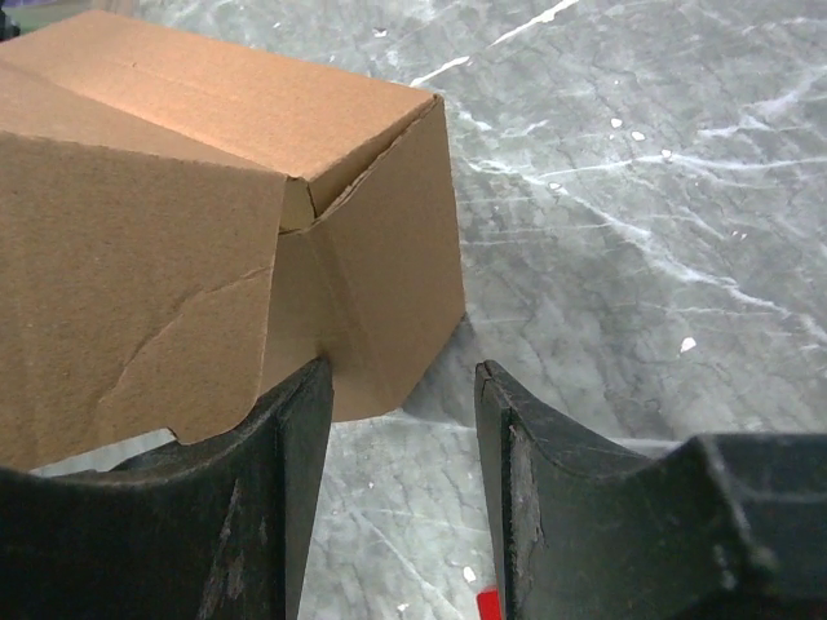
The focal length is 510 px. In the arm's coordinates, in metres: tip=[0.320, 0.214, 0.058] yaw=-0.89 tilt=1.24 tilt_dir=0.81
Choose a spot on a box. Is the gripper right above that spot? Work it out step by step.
Box: pixel (368, 297)
Spot straight below the gripper: (462, 390)
Gap right in the picture: about -0.004 m
Gap up in the picture: about 0.013 m
Picture right, in the arm's axes = (cos(yaw), sin(yaw)) = (cos(-0.89), sin(-0.89)) = (0.629, -0.777)
Picture up, in the arm's axes = (-sin(yaw), cos(yaw)) = (0.777, 0.629)
Move = gap right * picture right + gap up * picture up = -0.004 * (0.629, -0.777) + 0.013 * (0.777, 0.629) = (0.008, 0.011) m
Target = tip + move = (0.320, 0.214) + (0.008, 0.011) = (0.328, 0.225) m
Length of the move = sqrt(0.008^2 + 0.011^2) = 0.014 m
Lined up (within 0.02 m)? 0.014 < 0.02, so yes
